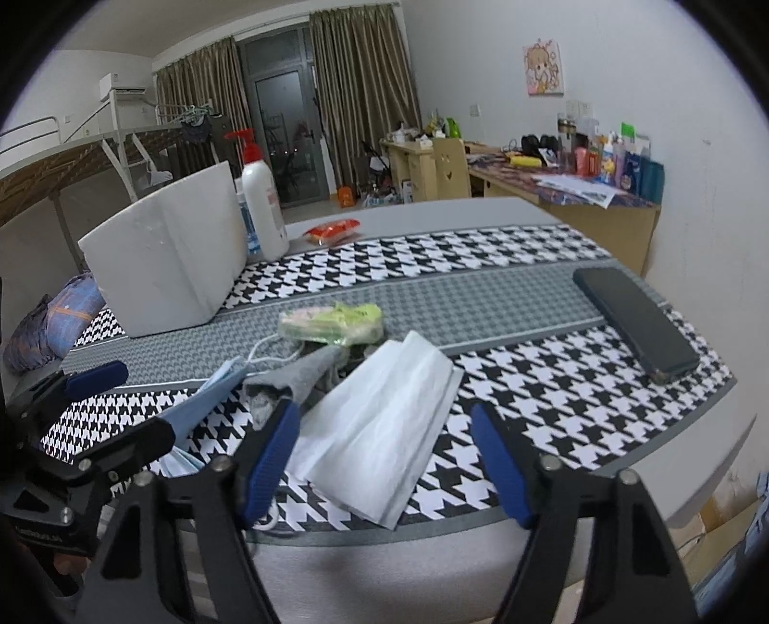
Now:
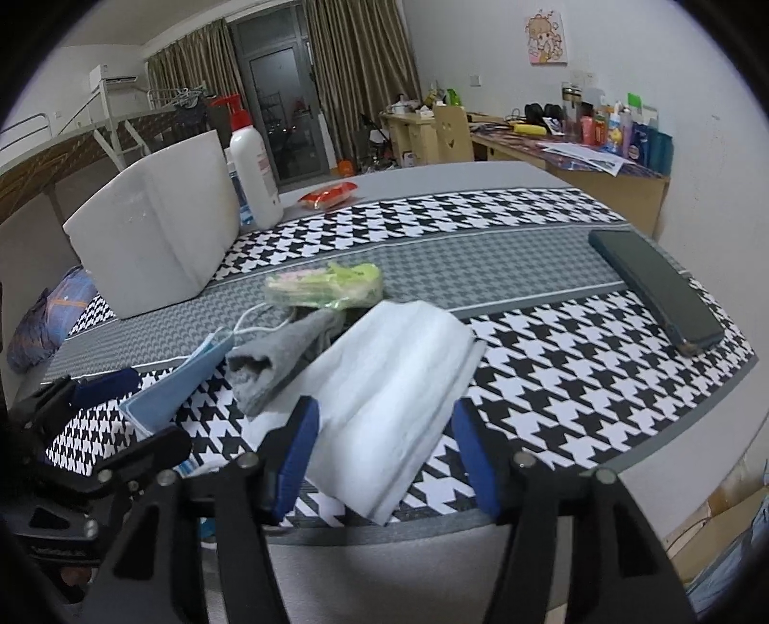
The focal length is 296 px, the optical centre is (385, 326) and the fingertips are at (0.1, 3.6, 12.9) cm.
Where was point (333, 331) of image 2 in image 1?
[340, 364]
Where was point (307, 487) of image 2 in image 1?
[317, 497]
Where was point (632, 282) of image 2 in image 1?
[610, 318]
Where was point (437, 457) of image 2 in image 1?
[429, 472]
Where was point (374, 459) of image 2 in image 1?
[379, 472]
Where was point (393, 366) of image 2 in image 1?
[390, 394]
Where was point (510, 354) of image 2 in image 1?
[494, 386]
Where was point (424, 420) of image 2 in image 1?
[418, 440]
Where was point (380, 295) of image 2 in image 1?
[382, 333]
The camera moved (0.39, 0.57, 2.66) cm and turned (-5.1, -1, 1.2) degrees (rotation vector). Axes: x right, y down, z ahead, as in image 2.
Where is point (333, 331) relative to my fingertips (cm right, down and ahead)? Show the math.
Match in image 1: (340, 364)
Lens distortion: small
Corrected for the turn = (340, 364) rotated by (5.1, 1, -1.2) degrees = (346, 338)
Disparity in x = 346 - 333 = 13 px
Pixels from centre = 346 - 385 = -39 px
Depth = (focal length × move right - pixels from centre × move ahead) / disparity = (296 × 0.39 - (-39) × 2.66) / 13 = (115.44 - (-103.74)) / 13 = 219.18 / 13 = 16.9 cm
Right of the camera = (x - centre x) × depth / focal length = (333 - 385) × 16.9 / 296 = -3.0 cm
Down from the camera = (y - centre y) × depth / focal length = (331 - 326) × 16.9 / 296 = 0.3 cm
From the fingertips = (right, down, depth) - fingertips = (-3.0, 0.3, 16.9) - (0.1, 3.6, 12.9) = (-3.1, -3.3, 4.0) cm
Would closing now pinch that exact spot? no
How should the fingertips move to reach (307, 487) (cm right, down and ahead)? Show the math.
Match in image 1: (317, 497)
Lens distortion: too large to triangulate
Estimated depth ≈ 11.9 cm
Right of the camera ≈ -3.6 cm
Down from the camera ≈ 7.5 cm
From the fingertips = (right, down, depth) - fingertips = (-3.6, 7.5, 11.9) - (0.1, 3.6, 12.9) = (-3.7, 3.9, -1.0) cm
Would closing now pinch that exact spot? no
